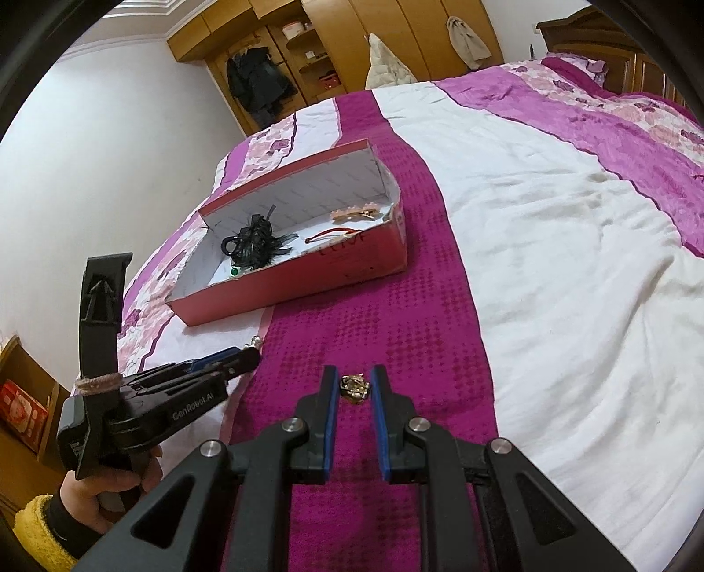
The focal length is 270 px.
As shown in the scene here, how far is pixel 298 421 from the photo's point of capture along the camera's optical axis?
76 millimetres

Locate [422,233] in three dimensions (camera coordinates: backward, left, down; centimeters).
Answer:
(-24.8, -6.7, -6.9)

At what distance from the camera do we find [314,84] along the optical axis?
7.080ft

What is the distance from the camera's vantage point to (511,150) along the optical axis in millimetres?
313

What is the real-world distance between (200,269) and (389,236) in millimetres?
276

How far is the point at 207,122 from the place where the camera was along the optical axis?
2.03 meters

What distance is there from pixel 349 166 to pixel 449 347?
254 millimetres

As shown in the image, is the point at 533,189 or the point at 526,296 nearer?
the point at 526,296

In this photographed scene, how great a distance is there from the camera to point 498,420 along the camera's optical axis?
0.12 metres

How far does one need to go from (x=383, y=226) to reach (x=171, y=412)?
7.42 inches

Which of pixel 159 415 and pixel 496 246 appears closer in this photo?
pixel 159 415

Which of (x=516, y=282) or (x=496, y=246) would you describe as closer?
(x=516, y=282)

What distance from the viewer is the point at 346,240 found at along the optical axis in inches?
8.02

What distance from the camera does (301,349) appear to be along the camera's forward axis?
203 millimetres

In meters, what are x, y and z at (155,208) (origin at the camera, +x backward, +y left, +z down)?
(-1.508, 1.459, -0.713)

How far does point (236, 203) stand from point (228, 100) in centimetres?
330.9

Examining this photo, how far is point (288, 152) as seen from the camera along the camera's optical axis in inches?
35.31

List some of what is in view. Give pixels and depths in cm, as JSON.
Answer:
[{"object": "quilted bedspread", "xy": [549, 273], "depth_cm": 15.8}]
